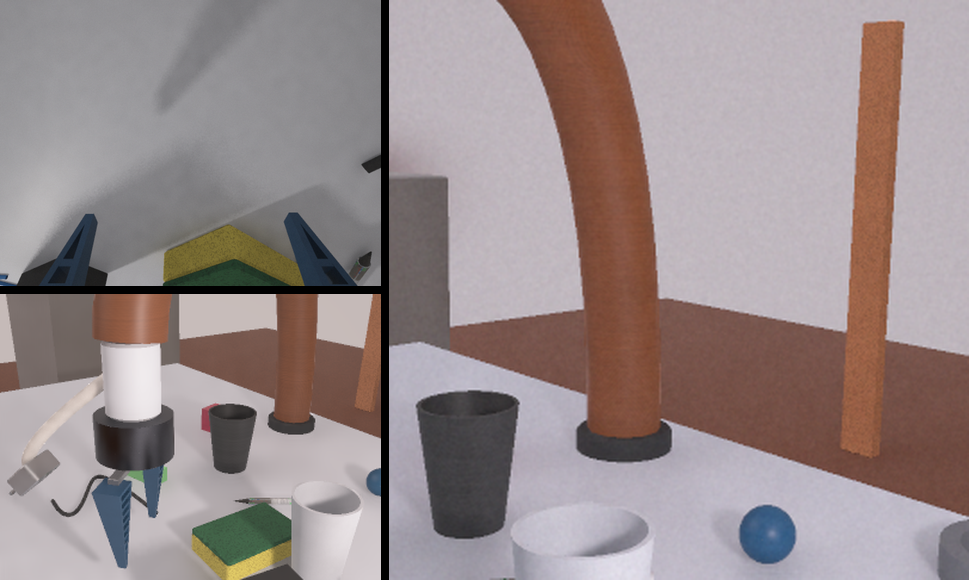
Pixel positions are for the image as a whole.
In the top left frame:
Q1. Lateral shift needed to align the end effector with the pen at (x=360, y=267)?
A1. 14.9 centimetres right.

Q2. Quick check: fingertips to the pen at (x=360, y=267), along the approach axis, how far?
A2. I'd say 1.7 centimetres.

